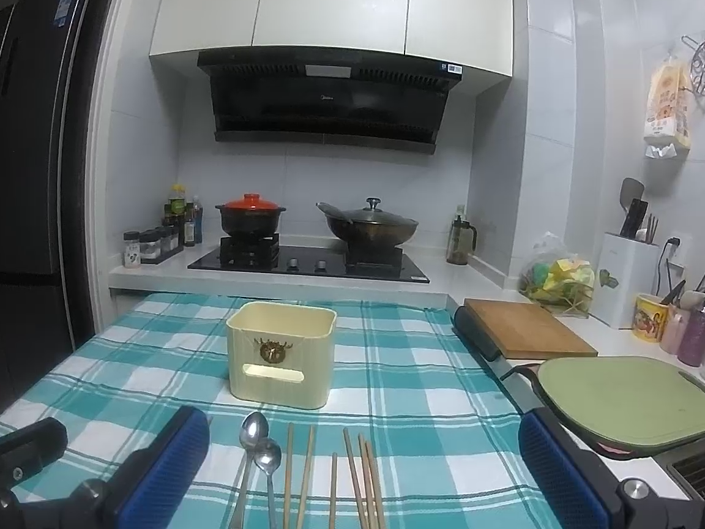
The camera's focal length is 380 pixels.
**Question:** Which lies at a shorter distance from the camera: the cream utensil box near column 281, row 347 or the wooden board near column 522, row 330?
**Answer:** It looks like the cream utensil box is nearer.

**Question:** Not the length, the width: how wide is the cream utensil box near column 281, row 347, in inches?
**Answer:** The cream utensil box near column 281, row 347: about 6.3 inches.

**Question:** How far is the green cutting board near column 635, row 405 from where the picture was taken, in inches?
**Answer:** Approximately 18.2 inches.

